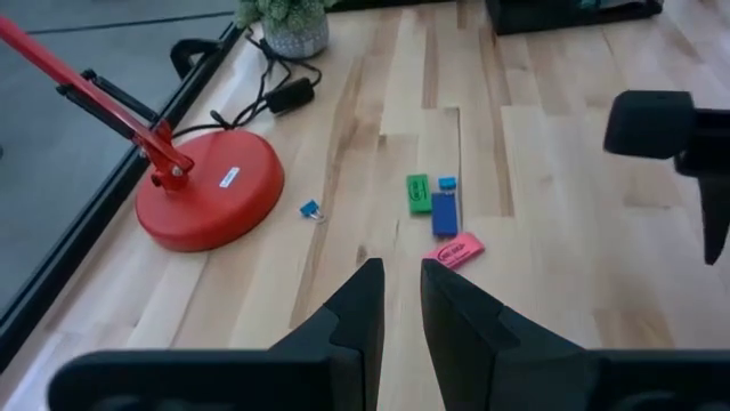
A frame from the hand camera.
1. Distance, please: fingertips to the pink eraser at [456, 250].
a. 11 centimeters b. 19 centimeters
b
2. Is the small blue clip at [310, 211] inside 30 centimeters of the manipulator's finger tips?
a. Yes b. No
a
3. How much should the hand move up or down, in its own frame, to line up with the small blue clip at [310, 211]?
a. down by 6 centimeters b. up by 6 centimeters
a
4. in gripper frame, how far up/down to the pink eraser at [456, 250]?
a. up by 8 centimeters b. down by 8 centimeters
b
